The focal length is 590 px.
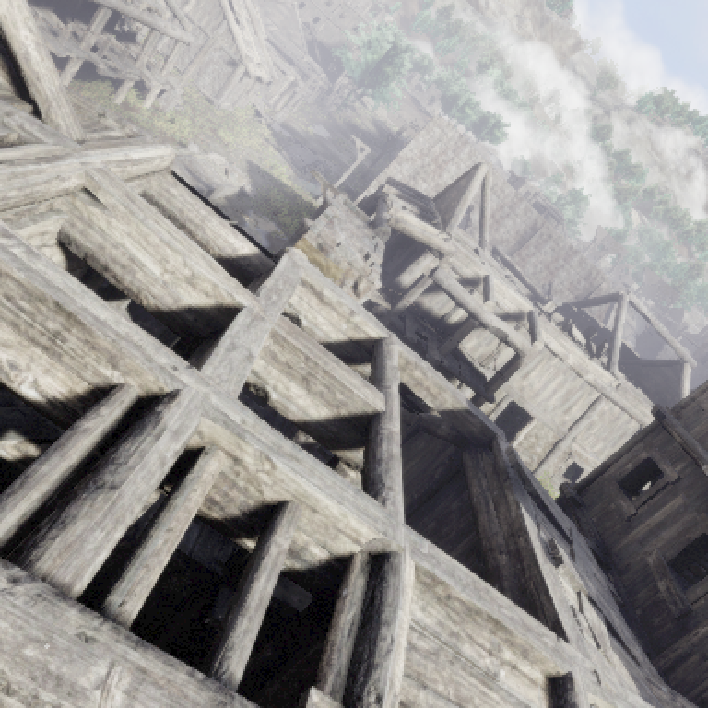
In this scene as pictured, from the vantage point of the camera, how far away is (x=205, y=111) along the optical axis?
35.6m

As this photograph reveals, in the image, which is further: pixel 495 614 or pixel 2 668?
pixel 495 614

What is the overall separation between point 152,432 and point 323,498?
1502 millimetres

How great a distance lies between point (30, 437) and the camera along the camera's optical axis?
24.9 feet

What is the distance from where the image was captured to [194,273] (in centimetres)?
659

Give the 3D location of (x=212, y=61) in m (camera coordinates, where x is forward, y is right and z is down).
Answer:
(36.76, -8.69, -18.53)

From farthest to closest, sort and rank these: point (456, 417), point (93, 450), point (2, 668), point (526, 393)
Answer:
1. point (526, 393)
2. point (456, 417)
3. point (93, 450)
4. point (2, 668)

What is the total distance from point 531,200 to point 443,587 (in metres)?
70.2

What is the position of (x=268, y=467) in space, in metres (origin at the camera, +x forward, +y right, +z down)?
(4.99, -0.65, 0.88)

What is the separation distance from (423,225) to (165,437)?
18.7 metres

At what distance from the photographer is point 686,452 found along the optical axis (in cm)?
1163

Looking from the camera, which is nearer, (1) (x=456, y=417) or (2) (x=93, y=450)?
(2) (x=93, y=450)

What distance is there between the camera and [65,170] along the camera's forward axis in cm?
595

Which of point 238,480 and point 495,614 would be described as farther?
point 495,614

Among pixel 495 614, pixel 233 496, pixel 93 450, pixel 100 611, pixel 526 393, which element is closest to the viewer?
pixel 100 611

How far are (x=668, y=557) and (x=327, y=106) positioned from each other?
6095 centimetres

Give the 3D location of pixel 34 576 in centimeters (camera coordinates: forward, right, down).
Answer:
(336, -159, 110)

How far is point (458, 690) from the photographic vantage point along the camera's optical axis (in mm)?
4915

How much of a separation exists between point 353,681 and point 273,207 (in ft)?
93.0

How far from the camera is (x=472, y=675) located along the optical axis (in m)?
5.10

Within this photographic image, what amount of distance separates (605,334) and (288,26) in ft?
158

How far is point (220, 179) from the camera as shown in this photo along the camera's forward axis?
27.3 metres

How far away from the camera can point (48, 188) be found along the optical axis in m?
5.70
